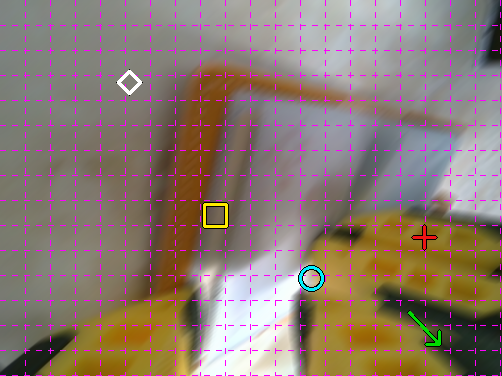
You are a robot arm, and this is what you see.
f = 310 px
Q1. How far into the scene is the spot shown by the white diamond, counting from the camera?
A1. 2.5 inches

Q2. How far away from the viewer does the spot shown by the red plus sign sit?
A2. 4.6 inches

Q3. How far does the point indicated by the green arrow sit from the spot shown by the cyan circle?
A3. 3.1 inches

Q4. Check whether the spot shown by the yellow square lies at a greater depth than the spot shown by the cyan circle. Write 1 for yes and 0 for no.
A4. 0

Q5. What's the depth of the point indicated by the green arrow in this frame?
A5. 2.4 inches

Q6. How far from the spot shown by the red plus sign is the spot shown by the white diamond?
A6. 4.5 inches

